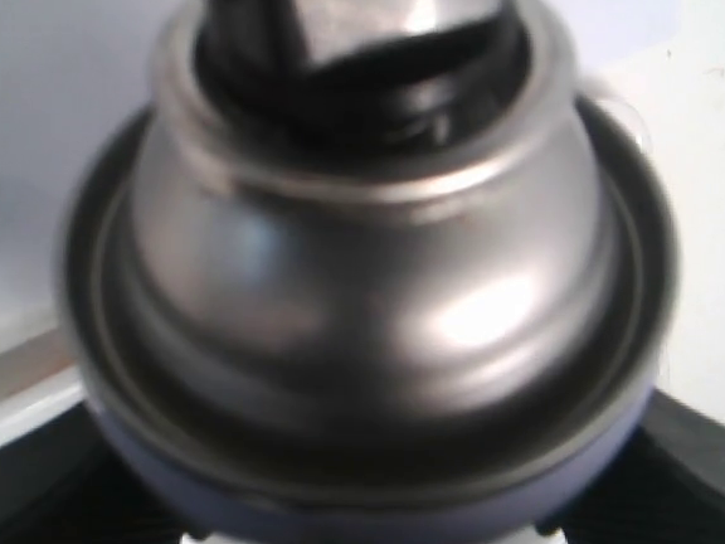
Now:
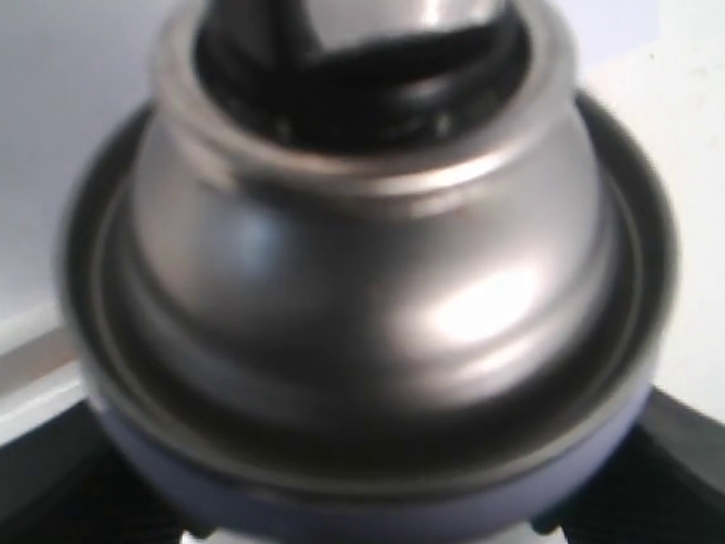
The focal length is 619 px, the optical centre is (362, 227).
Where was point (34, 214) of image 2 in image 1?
[40, 224]
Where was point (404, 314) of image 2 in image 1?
moved
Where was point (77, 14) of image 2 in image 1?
[93, 13]
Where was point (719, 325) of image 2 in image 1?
out of view
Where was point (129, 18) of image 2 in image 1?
[147, 19]
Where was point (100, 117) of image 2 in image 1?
[113, 123]
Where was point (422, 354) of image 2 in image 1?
moved
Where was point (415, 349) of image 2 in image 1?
moved
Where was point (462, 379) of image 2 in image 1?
moved
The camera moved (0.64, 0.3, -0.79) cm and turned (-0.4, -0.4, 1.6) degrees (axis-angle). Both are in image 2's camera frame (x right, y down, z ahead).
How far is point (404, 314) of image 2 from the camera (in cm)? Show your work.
Match in image 1: it moved, so can't triangulate
Depth ≈ 7.4 cm
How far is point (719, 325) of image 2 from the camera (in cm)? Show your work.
Match in image 1: out of view, so can't triangulate
Depth ≈ 33.7 cm
